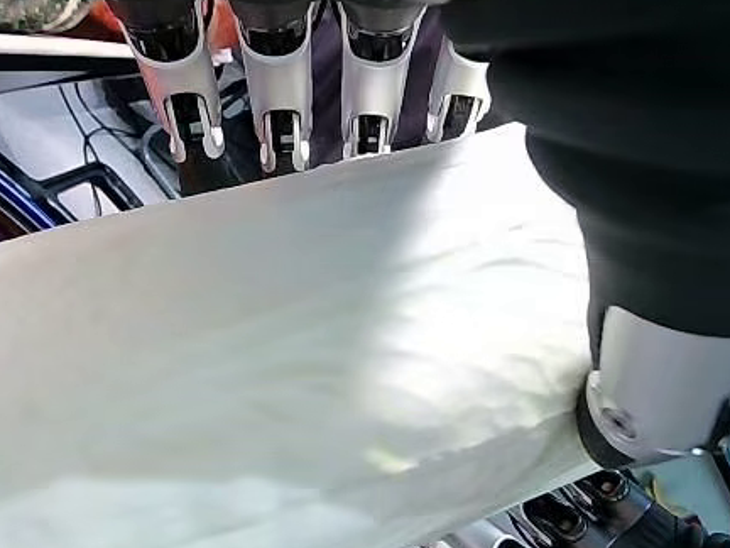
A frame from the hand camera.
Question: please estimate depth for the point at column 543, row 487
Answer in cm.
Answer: 11.5 centimetres

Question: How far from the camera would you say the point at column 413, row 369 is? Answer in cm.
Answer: 10.7 centimetres

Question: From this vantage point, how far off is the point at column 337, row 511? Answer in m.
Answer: 0.100 metres

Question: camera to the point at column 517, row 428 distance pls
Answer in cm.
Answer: 10.8 centimetres

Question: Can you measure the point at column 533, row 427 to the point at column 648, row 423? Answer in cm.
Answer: 2.3 centimetres

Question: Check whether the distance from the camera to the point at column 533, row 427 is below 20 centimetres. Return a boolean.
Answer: True

